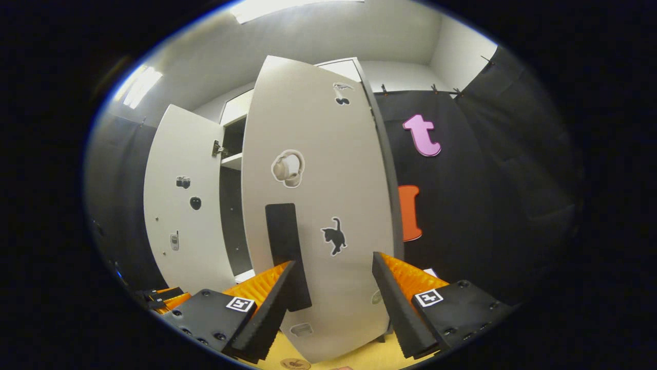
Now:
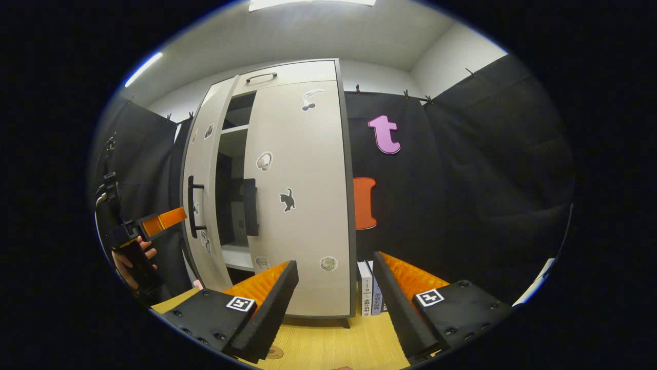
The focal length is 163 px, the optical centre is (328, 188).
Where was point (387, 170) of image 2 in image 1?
[430, 175]
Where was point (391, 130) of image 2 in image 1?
[428, 130]
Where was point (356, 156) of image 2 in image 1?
[398, 162]
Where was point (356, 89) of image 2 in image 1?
[383, 89]
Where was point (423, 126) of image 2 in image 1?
[459, 122]
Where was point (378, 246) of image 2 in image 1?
[424, 259]
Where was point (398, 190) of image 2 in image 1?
[444, 196]
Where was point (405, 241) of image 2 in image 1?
[452, 251]
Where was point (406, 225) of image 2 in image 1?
[454, 234]
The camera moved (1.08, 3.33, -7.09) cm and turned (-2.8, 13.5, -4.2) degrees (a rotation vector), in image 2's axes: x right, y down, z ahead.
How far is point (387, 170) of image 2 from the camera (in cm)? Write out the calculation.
Match in image 1: (430, 175)
Lens distortion: too large to triangulate
Estimated depth ≈ 85.7 cm
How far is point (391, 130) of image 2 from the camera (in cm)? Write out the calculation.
Match in image 1: (428, 130)
Lens distortion: too large to triangulate
Estimated depth ≈ 88.5 cm
